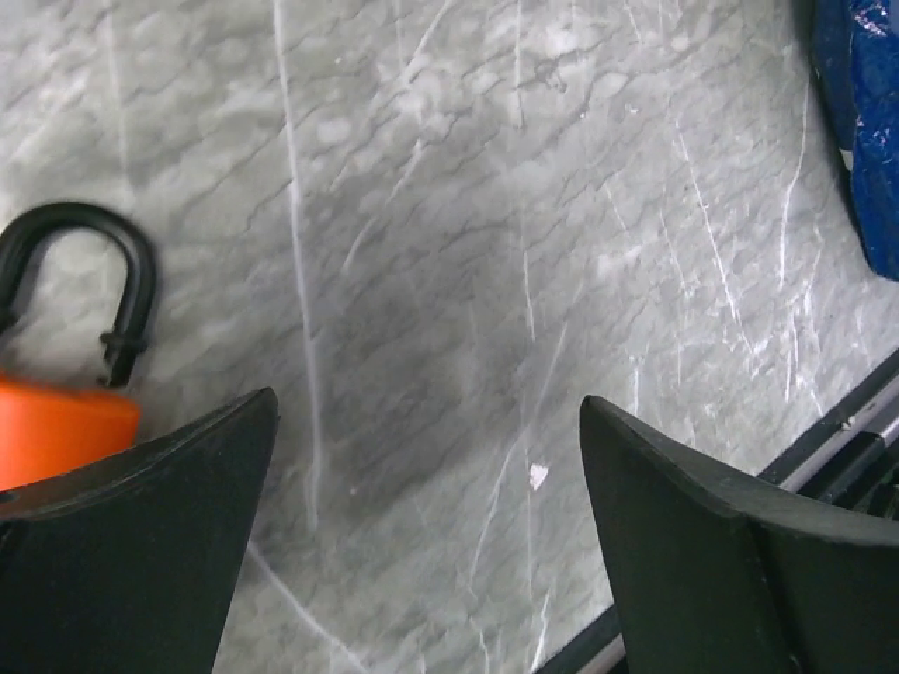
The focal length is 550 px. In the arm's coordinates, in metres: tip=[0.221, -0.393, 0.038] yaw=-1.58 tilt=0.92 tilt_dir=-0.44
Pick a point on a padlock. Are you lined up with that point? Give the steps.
Padlock: at (58, 428)
Where the gripper would land if lowered straight down: (391, 392)
Gap right in the picture ≈ -0.084 m
Gap up in the picture ≈ 0.000 m
Picture right, in the arm's axes = (cos(yaw), sin(yaw)) = (cos(-1.58), sin(-1.58)) = (-0.009, -1.000)
Picture up, in the arm's axes = (-sin(yaw), cos(yaw)) = (1.000, -0.009)
Move = gap right × picture right + gap up × picture up = -0.084 × (-0.009, -1.000) + 0.000 × (1.000, -0.009) = (0.001, 0.084) m
New position = tip + move = (0.221, -0.393) + (0.001, 0.084) = (0.222, -0.309) m
Distance to move = √(0.001² + 0.084²) = 0.084 m
Lined up (within 0.02 m)? 0.084 ≥ 0.02, so no
